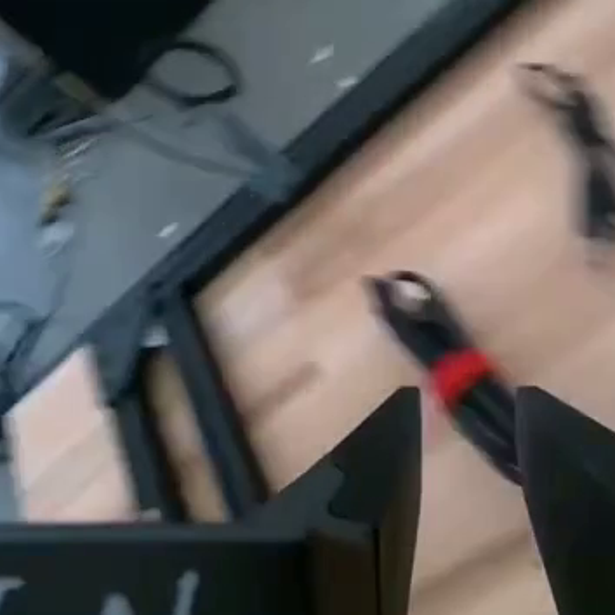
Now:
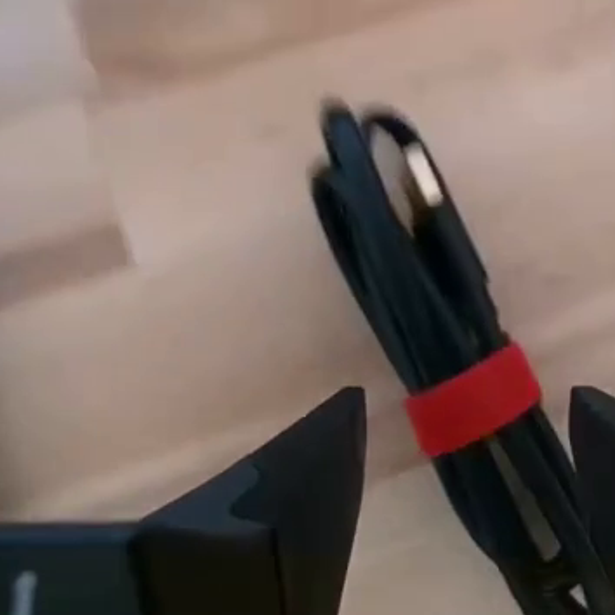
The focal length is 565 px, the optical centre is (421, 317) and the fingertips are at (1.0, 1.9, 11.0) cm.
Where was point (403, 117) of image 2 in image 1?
[412, 272]
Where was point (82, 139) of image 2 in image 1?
[294, 331]
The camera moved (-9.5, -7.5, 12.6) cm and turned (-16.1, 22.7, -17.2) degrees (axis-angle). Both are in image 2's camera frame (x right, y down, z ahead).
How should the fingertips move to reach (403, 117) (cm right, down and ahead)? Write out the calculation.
Same point in image 1: (412, 272)
Lens distortion: small
Without the rotation = (412, 272) rotated by (16.1, -22.7, 17.2) degrees = (211, 54)
Parallax in x = 211 - 403 = -192 px
Pixels from centre = 211 - 421 = -210 px
Depth = (focal length · move right - pixels from centre · move ahead) / parallax = (565 · (-9.5) - (-210) · 12.6) / (-192) = (-5367.5 - (-2646)) / (-192) = -2721.5 / (-192) = 14.2 cm
Right of the camera = (x - centre x) · depth / focal length = (403 - 421) · 14.2 / 565 = -0.5 cm
Down from the camera = (y - centre y) · depth / focal length = (117 - 317) · 14.2 / 565 = -5.0 cm
Offset = (right, down, depth) - fingertips = (-0.5, -5.0, 14.2) - (1.0, 1.9, 11.0) = (-1.5, -6.9, 3.2) cm
Is that point where the fingertips would close? no
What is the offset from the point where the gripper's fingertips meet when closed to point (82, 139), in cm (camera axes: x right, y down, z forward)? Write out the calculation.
Same point in image 1: (294, 331)
Lens distortion: small
Without the rotation = (294, 331) rotated by (16.1, -22.7, 17.2) degrees = (38, 67)
Parallax in y = 67 - 139 = -72 px
Pixels from centre = 67 - 317 = -250 px
Depth = (focal length · move down - pixels from centre · move ahead) / parallax = (565 · (-7.5) - (-250) · 12.6) / (-72) = (-4237.5 - (-3150)) / (-72) = -1087.5 / (-72) = 15.1 cm
Right of the camera = (x - centre x) · depth / focal length = (82 - 421) · 15.1 / 565 = -9.1 cm
Down from the camera = (y - centre y) · depth / focal length = (139 - 317) · 15.1 / 565 = -4.8 cm
Offset = (right, down, depth) - fingertips = (-9.1, -4.8, 15.1) - (1.0, 1.9, 11.0) = (-10.1, -6.7, 4.1) cm
Is that point where the fingertips would close? no
